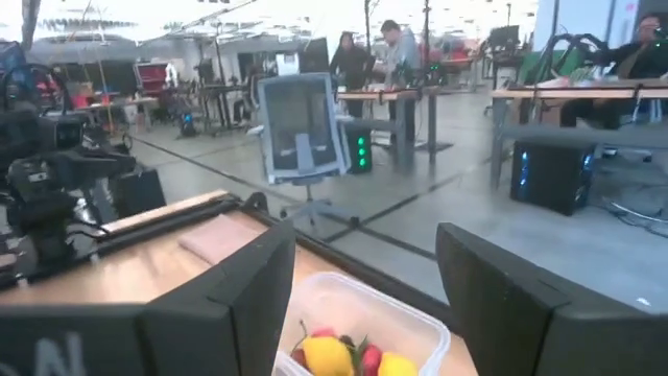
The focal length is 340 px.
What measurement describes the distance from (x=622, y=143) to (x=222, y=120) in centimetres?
446.2

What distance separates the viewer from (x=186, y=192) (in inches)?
123.62

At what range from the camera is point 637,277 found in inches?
68.33

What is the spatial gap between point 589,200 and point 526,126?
0.719 metres

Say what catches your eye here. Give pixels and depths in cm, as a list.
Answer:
- red strawberry (372, 358): 34.5 cm

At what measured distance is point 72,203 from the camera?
632 millimetres

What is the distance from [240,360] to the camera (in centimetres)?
6.6

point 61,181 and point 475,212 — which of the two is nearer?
point 61,181

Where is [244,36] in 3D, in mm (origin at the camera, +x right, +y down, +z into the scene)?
(-1223, -2091, 4672)

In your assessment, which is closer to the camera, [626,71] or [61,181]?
[61,181]

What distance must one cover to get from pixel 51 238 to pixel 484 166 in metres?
3.638

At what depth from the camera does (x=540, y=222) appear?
7.730 ft

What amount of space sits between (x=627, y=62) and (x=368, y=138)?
2.115m

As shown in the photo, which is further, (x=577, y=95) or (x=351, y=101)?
(x=351, y=101)

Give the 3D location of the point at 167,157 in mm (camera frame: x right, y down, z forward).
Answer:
(-2167, -393, 4420)

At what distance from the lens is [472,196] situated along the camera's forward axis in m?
2.870

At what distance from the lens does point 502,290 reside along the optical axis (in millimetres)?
69

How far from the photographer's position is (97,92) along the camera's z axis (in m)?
4.344
